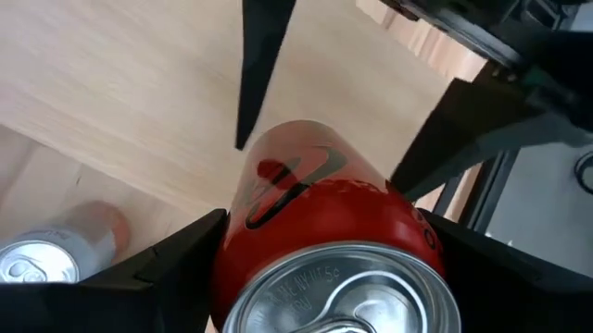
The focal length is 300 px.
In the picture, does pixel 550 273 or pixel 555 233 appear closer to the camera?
pixel 550 273

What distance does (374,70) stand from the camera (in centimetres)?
23.4

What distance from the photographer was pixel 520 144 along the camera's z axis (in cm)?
11.7

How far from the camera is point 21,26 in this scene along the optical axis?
0.547 ft

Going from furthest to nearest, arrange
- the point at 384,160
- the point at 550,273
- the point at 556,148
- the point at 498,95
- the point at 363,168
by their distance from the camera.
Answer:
the point at 556,148
the point at 384,160
the point at 498,95
the point at 363,168
the point at 550,273

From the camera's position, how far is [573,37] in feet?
0.354

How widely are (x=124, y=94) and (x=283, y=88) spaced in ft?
0.336

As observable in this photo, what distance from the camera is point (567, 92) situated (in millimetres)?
107

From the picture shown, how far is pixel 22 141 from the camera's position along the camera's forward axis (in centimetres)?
28.9

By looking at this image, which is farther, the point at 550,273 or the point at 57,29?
the point at 57,29

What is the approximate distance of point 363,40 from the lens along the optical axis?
22.9 cm

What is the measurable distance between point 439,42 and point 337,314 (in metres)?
0.449

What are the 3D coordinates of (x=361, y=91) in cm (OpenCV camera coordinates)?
(5.2, -6.0, 23.2)

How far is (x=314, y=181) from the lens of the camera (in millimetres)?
75

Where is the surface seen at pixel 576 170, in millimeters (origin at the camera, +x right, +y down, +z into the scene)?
(1648, 12, 1734)

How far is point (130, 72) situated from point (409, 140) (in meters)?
0.209

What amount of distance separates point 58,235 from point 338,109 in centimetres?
21.9

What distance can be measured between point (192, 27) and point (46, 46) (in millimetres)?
82

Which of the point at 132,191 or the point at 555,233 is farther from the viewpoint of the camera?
the point at 555,233

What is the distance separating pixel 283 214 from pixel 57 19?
0.195 m

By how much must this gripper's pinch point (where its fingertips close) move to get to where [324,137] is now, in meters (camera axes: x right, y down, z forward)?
(0.002, -0.031, 0.013)

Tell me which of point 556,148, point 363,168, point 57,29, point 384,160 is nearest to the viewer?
point 363,168

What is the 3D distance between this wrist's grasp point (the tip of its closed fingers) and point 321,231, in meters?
0.046

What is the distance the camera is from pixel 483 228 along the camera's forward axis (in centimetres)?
46.5

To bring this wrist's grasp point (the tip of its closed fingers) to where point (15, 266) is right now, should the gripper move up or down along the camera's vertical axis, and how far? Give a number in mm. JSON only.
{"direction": "down", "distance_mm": 45}

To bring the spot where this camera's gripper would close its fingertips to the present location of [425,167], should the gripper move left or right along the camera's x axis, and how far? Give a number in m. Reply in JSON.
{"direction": "right", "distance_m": 0.050}

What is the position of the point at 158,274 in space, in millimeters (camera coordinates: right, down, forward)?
(-28, 22, 62)
